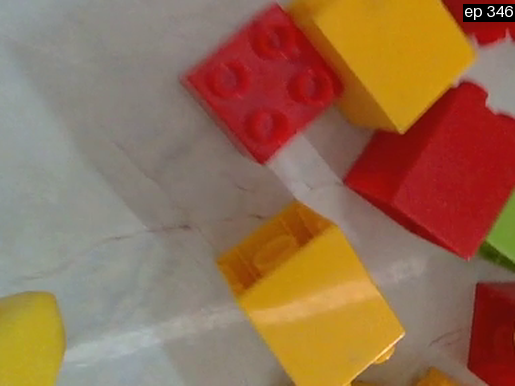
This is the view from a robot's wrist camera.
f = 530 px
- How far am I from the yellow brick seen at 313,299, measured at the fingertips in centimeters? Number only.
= 4.2
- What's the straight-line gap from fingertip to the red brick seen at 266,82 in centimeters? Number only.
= 6.4
